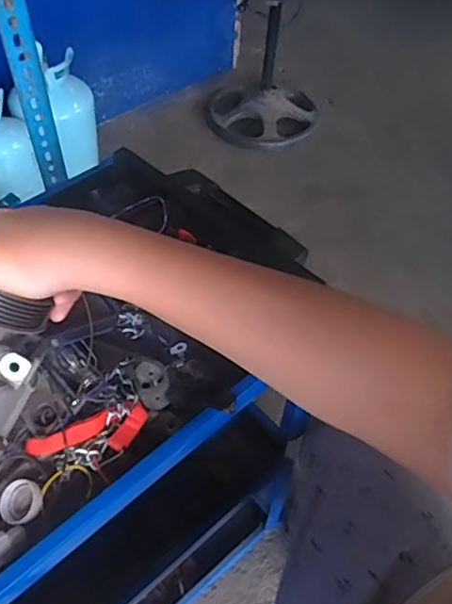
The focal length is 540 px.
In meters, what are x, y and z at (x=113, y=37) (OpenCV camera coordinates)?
(-0.359, -0.835, 1.648)

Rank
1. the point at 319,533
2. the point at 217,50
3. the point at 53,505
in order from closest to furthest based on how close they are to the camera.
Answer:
1. the point at 53,505
2. the point at 319,533
3. the point at 217,50

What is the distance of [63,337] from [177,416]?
0.133m

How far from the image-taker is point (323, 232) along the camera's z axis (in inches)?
64.74

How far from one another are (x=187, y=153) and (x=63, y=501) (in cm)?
156.1

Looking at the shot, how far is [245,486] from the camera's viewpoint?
76.2 centimetres

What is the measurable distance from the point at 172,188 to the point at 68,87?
3.375 ft

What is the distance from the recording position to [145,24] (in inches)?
66.67

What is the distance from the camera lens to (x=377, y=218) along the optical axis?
1749 millimetres

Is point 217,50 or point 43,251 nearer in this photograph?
point 43,251

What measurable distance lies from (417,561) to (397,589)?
3.0 cm

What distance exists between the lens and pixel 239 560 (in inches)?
40.84

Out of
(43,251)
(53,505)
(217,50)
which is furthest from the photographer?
(217,50)

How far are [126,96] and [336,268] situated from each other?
922 millimetres

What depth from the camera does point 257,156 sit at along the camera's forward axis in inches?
71.54

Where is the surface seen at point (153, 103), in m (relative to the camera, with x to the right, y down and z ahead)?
(-0.262, -0.708, 1.873)

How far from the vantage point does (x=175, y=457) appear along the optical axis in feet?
1.471

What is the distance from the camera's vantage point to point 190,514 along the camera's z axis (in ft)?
2.370

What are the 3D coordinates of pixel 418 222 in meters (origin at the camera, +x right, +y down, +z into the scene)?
(0.623, -0.264, 1.811)

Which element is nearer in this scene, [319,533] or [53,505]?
[53,505]

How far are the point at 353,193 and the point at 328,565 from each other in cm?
139.8

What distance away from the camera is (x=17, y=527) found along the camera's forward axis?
404 millimetres
